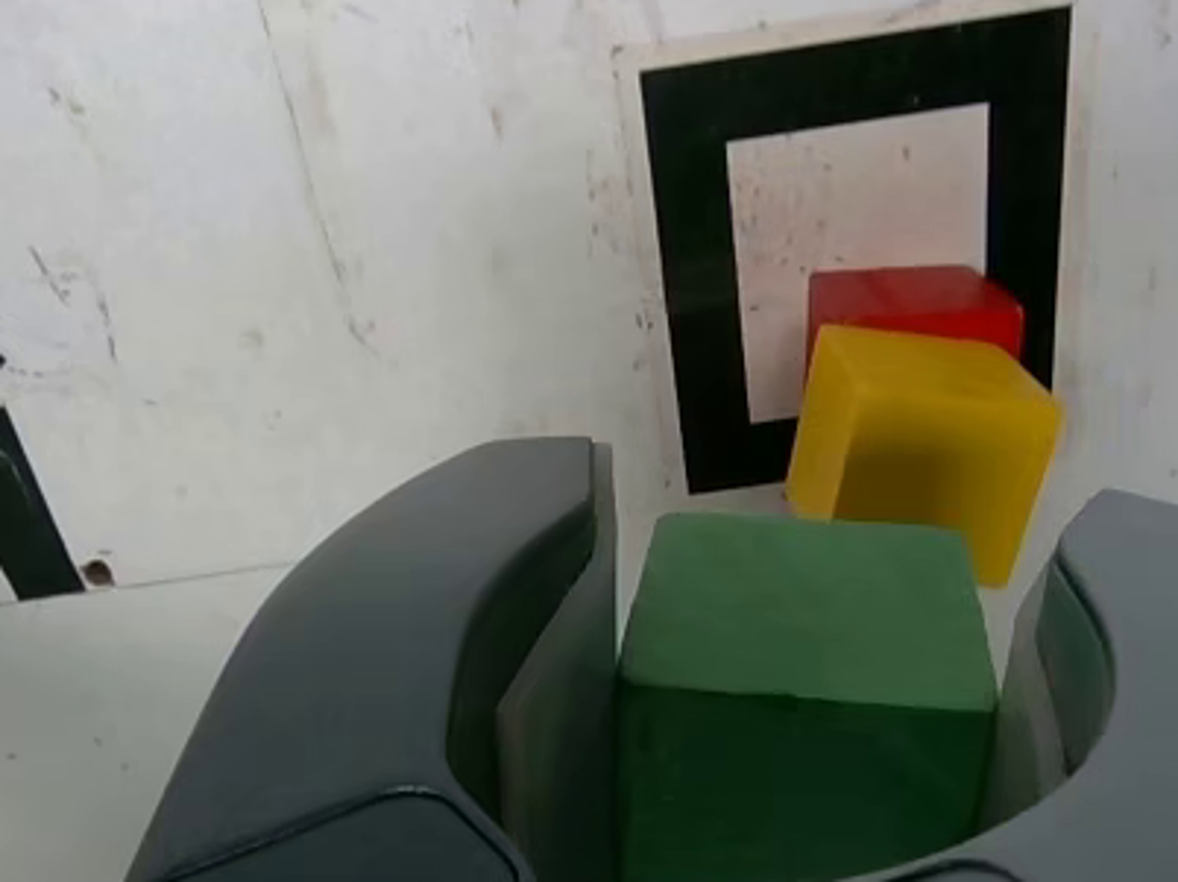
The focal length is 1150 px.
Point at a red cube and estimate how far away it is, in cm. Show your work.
Pixel: (915, 312)
Edges: (807, 310), (1024, 313)
Apparent size = sqrt((1024 - 807)^2 + (313 - 310)^2) = 217 px
Real size ≈ 4.7 cm
Depth = focal length * real size / apparent size = 1150 * 4.7 / 217 = 24.9 cm
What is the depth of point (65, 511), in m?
0.30
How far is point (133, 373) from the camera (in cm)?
28.7
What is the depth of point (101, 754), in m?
0.34
